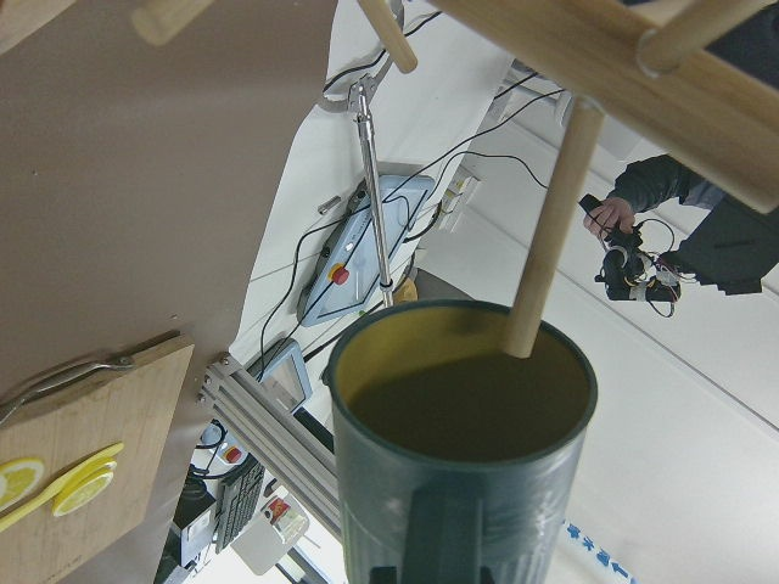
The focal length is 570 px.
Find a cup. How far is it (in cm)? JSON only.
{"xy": [460, 434], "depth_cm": 21.6}
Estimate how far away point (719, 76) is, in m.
0.135
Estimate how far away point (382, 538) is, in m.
0.164
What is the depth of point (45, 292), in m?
0.368
